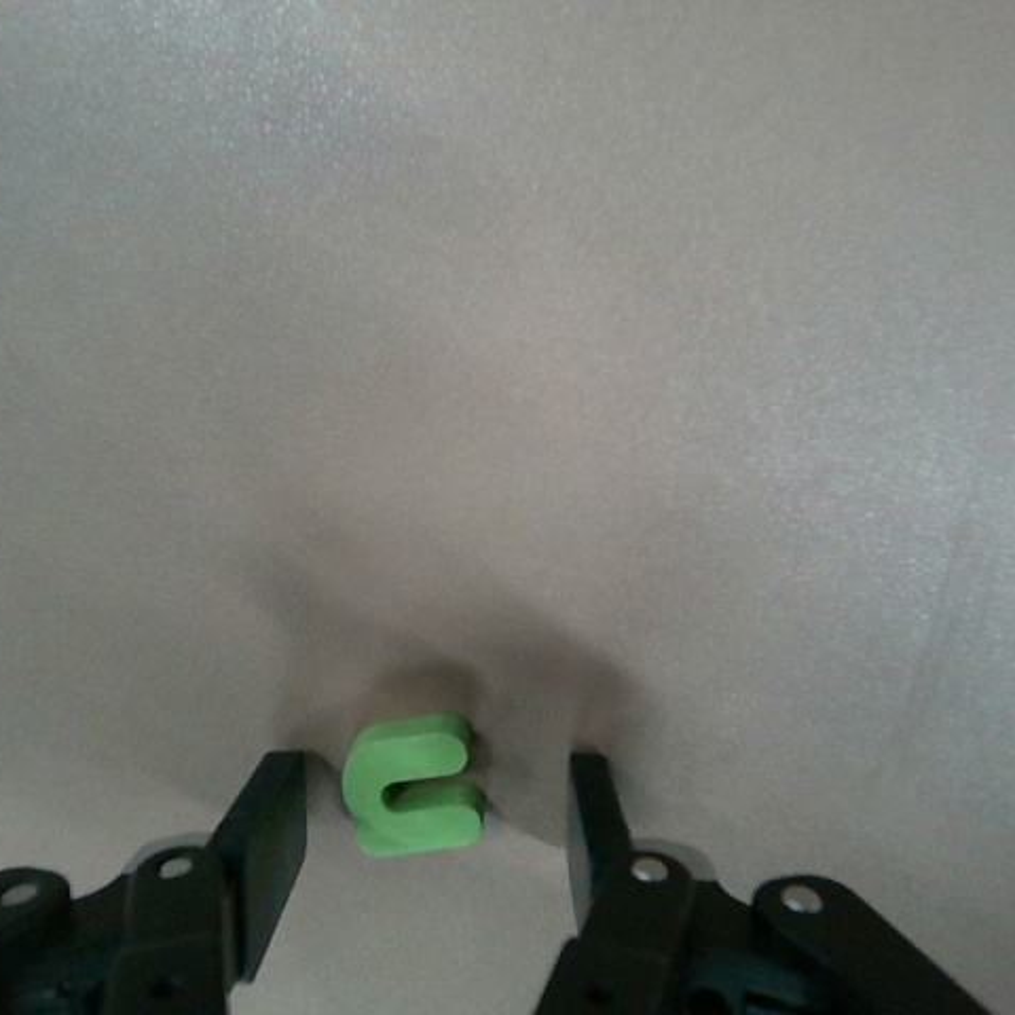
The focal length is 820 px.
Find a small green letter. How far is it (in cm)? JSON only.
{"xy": [402, 815], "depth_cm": 14.9}
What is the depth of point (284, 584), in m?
0.148
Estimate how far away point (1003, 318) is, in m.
0.133
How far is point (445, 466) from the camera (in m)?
0.142
